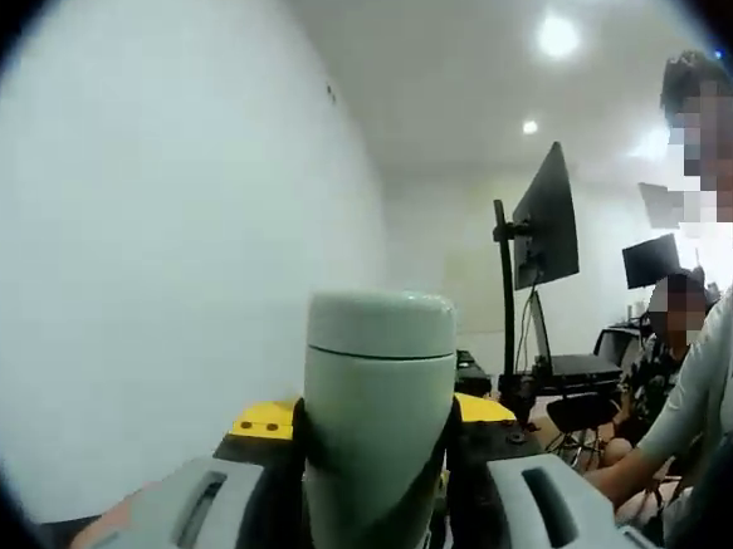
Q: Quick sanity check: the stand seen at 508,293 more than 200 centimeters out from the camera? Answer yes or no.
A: no
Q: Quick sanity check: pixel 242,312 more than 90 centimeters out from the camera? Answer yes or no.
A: no
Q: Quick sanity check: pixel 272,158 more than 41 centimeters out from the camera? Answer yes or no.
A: yes
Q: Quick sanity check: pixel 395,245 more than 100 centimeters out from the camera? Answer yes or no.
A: yes
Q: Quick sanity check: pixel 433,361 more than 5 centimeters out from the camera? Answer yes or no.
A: yes
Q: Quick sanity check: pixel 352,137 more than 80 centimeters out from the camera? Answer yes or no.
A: yes
